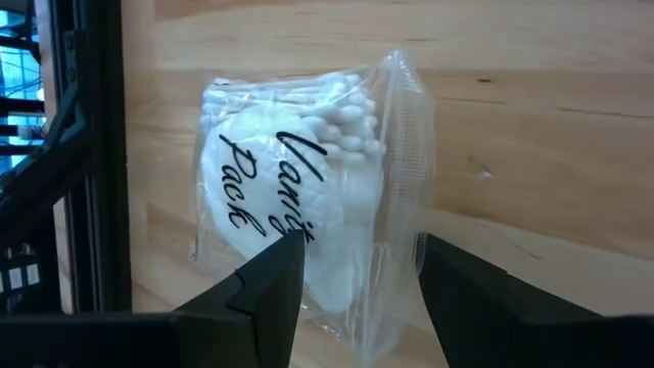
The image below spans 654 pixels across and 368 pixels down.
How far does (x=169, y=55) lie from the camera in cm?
18.5

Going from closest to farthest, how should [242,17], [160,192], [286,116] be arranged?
1. [286,116]
2. [242,17]
3. [160,192]

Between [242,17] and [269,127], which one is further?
[242,17]

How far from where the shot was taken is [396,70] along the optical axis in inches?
4.17

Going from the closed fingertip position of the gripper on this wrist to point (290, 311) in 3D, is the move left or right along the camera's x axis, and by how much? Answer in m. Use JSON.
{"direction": "left", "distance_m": 0.020}

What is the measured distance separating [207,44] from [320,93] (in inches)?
3.19

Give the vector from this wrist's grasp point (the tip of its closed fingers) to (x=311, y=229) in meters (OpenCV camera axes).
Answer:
(-0.017, -0.004, 0.008)

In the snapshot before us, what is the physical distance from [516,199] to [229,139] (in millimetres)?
102

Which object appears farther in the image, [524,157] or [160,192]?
[160,192]

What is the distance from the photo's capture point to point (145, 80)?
0.671 ft

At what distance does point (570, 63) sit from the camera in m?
0.081

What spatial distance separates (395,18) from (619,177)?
0.248 ft

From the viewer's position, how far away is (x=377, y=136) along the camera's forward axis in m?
0.109

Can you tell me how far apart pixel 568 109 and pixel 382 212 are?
0.190 feet

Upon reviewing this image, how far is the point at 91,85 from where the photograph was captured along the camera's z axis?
215 mm

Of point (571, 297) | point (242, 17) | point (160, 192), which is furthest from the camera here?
point (160, 192)

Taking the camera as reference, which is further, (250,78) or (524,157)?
(250,78)

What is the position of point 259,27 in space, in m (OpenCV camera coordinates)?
(-0.031, -0.069, 0.142)

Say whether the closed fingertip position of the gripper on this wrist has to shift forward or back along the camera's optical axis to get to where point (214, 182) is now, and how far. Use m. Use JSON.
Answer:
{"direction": "forward", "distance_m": 0.028}

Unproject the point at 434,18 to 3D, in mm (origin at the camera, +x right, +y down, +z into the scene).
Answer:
(31, -50, 98)

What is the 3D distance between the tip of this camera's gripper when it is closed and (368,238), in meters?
0.004

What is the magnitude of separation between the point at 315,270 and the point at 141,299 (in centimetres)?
19.9

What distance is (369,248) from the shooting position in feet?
0.369

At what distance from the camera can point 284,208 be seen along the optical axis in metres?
0.120

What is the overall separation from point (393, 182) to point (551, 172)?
0.044 metres

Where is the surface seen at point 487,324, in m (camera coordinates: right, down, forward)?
(0.032, 0.027, 0.066)

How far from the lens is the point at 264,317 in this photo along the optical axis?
65 mm
